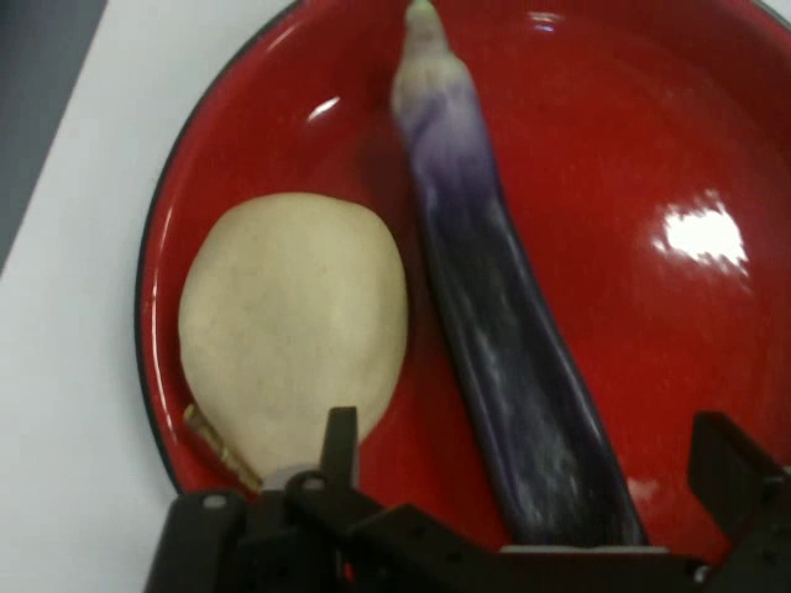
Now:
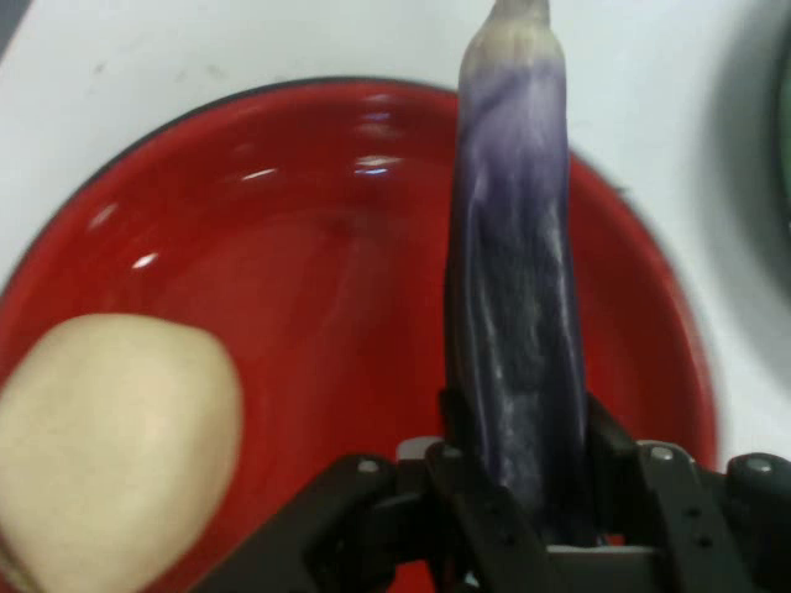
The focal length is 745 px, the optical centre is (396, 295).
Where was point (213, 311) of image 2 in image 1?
[361, 197]
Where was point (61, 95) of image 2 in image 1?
out of view
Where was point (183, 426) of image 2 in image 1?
[362, 295]
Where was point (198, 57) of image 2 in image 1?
out of view
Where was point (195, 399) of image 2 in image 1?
[370, 269]
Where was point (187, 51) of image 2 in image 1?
out of view
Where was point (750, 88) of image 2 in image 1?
out of view
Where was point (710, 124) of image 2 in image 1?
out of view
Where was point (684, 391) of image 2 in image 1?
out of view
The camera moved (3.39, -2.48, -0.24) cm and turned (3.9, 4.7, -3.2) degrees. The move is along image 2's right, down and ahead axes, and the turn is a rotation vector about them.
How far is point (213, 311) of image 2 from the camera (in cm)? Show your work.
Same point in image 1: (361, 197)
Lens distortion: small
With the camera's turn undone = (361, 197) rotated by (-3.9, -4.7, 3.2) degrees = (304, 244)
Disparity in x = 304 - 213 = 91 px
Pixels from centre = 304 - 396 = -92 px
Depth = (focal length * move right - pixels from centre * move ahead) / disparity = (745 * 3.39 - (-92) * (-0.24)) / 91 = (2525.55 - 22.08) / 91 = 2503.47 / 91 = 27.5 cm
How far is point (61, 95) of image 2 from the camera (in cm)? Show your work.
Same point in image 1: out of view, so can't triangulate
Depth: about 29.6 cm
